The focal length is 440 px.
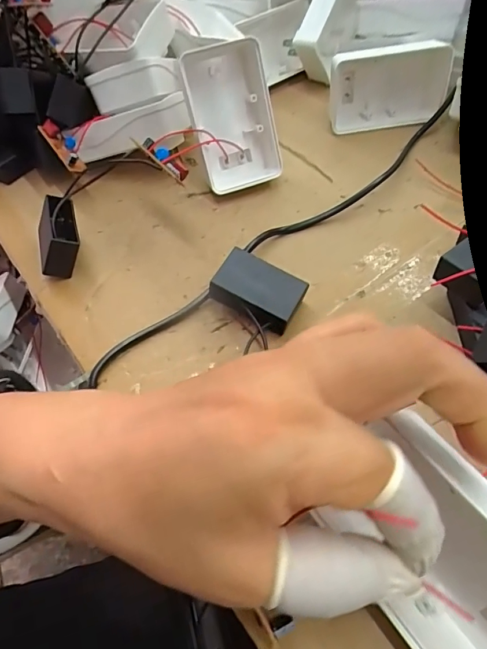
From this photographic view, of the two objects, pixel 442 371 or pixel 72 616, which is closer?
pixel 442 371

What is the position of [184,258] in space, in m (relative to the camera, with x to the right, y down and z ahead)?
(-0.039, -0.043, 0.287)

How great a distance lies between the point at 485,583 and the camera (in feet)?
0.50

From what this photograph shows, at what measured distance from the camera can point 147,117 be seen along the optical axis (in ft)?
1.03

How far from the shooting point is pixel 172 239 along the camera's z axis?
0.30 metres

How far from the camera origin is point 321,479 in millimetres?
105

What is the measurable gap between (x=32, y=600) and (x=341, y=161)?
415 mm

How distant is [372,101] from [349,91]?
22 millimetres

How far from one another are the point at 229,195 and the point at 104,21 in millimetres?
152

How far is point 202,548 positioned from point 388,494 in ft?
0.16

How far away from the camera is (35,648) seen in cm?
29.6

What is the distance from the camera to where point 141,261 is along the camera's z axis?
0.946 ft

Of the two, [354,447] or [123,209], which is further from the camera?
[123,209]

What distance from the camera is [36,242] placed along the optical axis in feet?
0.99

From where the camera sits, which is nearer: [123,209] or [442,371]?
[442,371]

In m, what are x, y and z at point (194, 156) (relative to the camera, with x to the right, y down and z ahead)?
(-0.040, -0.137, 0.355)

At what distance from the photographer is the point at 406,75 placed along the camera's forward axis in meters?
0.35

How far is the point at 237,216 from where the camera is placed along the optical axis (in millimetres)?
308

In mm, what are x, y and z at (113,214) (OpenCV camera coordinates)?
(-96, -81, 322)

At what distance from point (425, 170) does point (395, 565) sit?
28.5 cm

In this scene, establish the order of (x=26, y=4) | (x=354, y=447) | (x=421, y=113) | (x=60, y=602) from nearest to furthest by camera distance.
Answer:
1. (x=354, y=447)
2. (x=26, y=4)
3. (x=60, y=602)
4. (x=421, y=113)

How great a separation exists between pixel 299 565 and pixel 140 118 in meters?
0.30

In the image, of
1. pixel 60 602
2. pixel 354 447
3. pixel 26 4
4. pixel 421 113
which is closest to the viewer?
pixel 354 447
